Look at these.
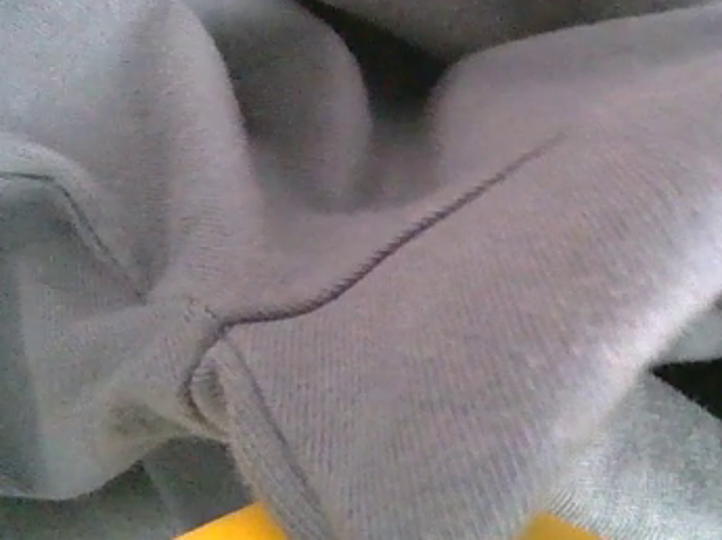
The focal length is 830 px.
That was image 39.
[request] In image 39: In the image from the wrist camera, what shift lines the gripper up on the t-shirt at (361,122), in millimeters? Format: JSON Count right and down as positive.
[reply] {"right_mm": -6, "down_mm": -20}
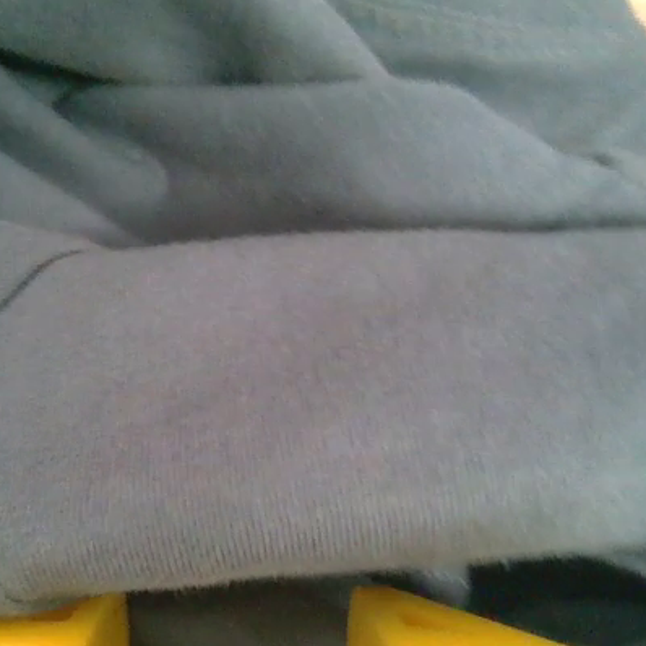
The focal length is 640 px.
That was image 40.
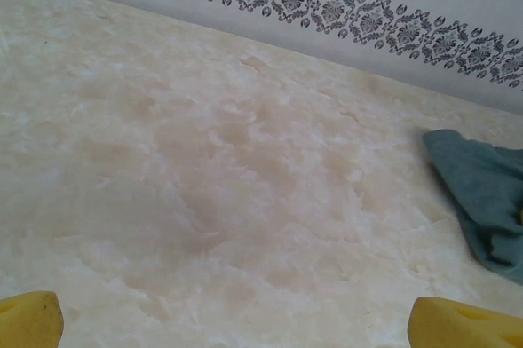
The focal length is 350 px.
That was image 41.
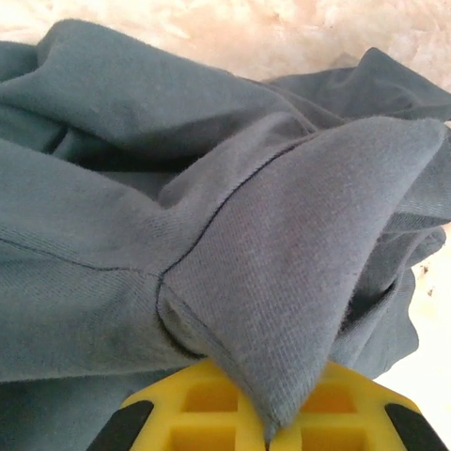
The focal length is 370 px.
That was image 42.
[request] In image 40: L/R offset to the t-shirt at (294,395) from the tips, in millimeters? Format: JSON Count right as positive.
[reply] {"right_mm": 6}
